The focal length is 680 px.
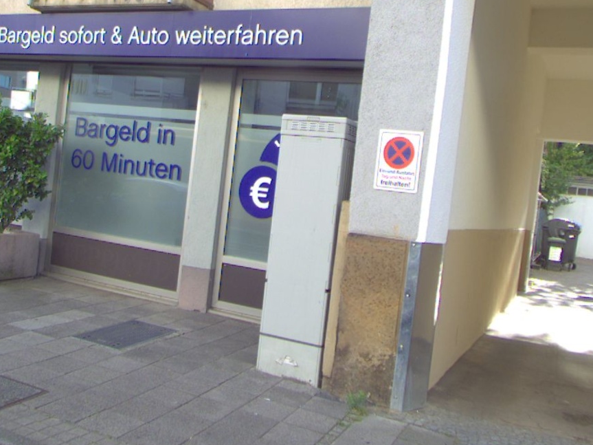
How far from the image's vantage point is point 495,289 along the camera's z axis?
9022 millimetres

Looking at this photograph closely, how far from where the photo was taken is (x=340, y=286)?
4.89m

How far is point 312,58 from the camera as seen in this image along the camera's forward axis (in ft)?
19.5

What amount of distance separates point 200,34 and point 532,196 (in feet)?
32.4

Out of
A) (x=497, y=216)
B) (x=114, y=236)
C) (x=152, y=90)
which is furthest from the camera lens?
(x=152, y=90)

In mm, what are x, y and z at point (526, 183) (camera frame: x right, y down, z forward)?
(3762, -641, 11768)

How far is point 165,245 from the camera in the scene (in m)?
7.10

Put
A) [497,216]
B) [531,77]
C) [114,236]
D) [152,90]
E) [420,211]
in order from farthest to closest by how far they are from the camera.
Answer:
[531,77]
[152,90]
[497,216]
[114,236]
[420,211]

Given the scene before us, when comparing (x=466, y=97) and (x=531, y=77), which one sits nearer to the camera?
(x=466, y=97)

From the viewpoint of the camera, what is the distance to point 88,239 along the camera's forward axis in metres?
7.50

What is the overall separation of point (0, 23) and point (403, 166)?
515 cm

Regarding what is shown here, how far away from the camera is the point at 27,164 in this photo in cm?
724

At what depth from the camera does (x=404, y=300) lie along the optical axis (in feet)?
15.4

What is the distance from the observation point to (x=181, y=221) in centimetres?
702

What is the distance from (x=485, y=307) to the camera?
26.9ft

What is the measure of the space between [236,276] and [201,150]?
128 cm

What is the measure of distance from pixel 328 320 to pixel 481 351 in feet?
9.73

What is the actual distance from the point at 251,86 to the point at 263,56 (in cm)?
97

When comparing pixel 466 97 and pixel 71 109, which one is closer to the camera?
pixel 466 97

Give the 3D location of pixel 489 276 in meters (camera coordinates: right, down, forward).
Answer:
(2.20, 0.59, 8.18)

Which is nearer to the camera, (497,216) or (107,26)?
(107,26)

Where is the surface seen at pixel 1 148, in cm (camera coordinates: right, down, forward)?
(-315, -76, 692)

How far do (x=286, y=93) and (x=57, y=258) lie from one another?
3.43 metres
